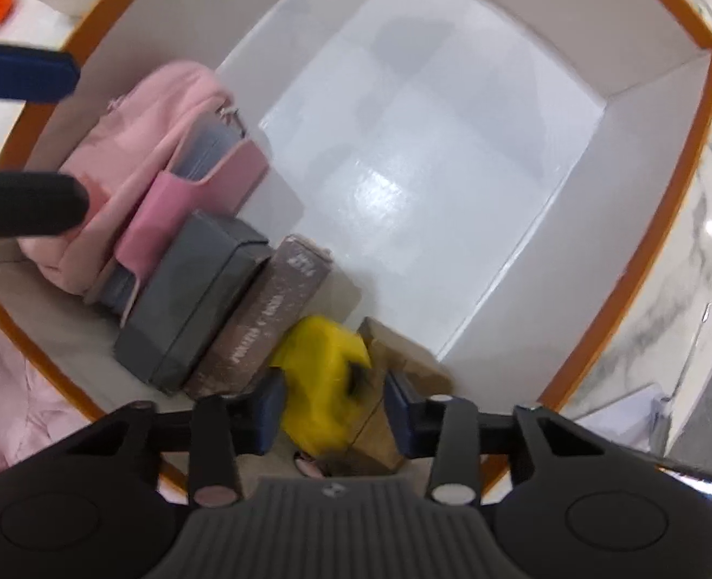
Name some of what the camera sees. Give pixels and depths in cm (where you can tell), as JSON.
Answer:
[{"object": "tan box", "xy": [408, 362]}, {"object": "brown book", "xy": [261, 319]}, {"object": "pink pouch", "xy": [145, 125]}, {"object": "grey case", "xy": [196, 303], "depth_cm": 15.3}]

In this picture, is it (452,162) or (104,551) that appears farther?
(452,162)

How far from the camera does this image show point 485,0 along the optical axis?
180 millimetres

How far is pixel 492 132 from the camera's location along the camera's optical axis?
0.20 m

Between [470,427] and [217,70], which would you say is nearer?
[470,427]

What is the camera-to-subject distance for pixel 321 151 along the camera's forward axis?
202 mm

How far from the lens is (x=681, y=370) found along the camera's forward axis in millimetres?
209

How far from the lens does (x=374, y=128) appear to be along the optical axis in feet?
0.65

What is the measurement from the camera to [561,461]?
6.3 centimetres

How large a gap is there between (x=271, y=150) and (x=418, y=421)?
16.1cm

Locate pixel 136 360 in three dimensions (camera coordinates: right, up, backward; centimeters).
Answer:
(-9.5, -3.1, -15.5)

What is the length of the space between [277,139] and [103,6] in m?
0.12

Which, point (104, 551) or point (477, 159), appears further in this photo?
point (477, 159)

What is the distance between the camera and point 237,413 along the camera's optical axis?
0.308 feet

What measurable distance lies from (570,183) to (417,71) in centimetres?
10.3

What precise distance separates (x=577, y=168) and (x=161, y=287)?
219 millimetres

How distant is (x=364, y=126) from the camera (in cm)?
19.9

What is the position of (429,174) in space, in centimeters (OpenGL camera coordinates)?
(3.9, 6.0, -20.3)
